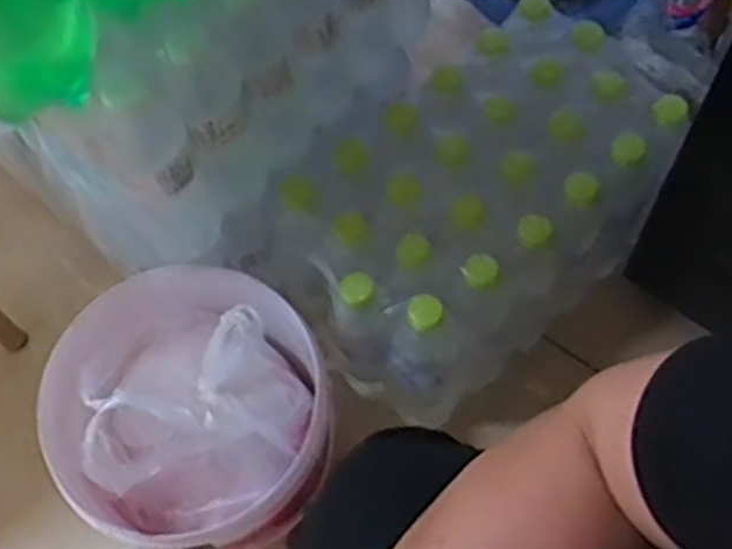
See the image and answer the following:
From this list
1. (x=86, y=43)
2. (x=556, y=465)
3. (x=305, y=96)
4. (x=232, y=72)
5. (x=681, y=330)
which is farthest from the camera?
(x=681, y=330)

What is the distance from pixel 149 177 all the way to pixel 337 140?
0.747 feet

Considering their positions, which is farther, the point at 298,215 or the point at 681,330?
the point at 681,330

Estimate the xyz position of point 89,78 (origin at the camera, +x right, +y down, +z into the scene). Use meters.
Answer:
(-0.190, -0.135, 0.621)

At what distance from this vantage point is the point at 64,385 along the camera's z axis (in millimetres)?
797

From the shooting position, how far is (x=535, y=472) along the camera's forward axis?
417mm

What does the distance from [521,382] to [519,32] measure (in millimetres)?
373

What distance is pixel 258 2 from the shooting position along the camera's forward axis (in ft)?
2.272

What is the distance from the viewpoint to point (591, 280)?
99.6 cm

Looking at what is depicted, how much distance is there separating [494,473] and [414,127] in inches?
20.35

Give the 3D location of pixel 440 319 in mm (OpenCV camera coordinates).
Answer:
(65, 40, 786)

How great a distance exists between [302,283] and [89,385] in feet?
0.777

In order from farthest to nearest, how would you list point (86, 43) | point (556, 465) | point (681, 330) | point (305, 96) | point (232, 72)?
point (681, 330), point (305, 96), point (232, 72), point (86, 43), point (556, 465)

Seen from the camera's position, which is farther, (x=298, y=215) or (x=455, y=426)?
(x=455, y=426)

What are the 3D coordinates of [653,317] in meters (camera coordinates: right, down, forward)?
(0.311, 0.047, 0.964)

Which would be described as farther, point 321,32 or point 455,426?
point 455,426

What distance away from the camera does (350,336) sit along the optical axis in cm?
82.2

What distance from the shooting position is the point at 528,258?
0.807 m

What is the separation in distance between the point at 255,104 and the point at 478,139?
23.9 cm

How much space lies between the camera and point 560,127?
2.813ft

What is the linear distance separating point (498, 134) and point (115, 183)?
36.4 centimetres

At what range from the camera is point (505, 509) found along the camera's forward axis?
41.3cm

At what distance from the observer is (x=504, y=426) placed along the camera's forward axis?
945 millimetres
